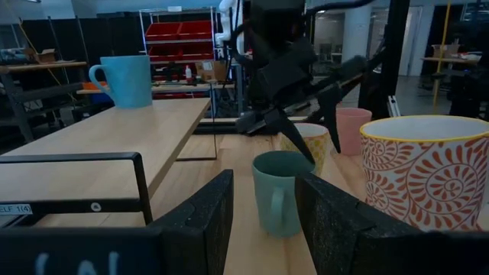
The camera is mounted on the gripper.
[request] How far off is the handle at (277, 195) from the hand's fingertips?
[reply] Approx. 7.2 inches
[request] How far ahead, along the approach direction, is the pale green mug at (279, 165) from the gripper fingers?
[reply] Approx. 8.5 inches
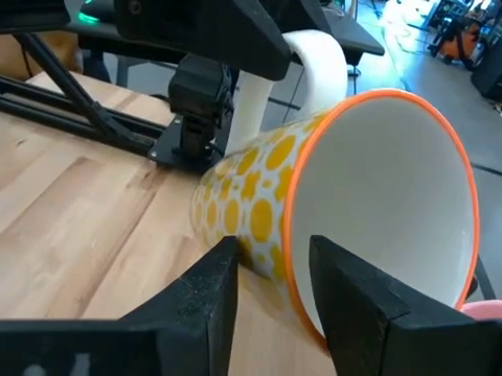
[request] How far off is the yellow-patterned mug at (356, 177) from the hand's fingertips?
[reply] Approx. 2.2 inches
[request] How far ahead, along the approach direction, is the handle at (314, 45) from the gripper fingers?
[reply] Approx. 0.9 inches
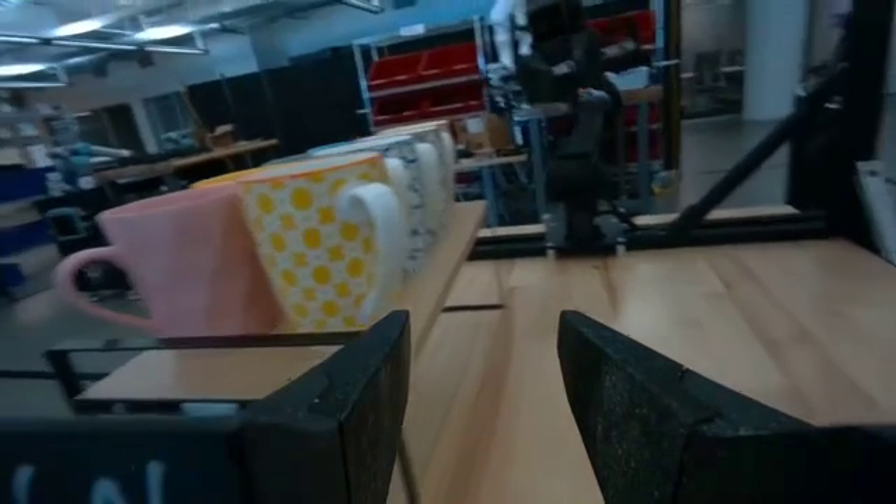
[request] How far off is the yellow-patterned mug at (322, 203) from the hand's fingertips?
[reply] Approx. 6.0 inches
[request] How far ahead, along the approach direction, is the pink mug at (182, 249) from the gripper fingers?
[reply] Approx. 5.8 inches
